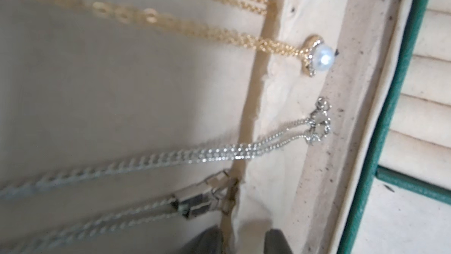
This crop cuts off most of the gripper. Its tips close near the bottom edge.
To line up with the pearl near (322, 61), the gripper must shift right.
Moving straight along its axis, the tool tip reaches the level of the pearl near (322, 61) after three centimetres.
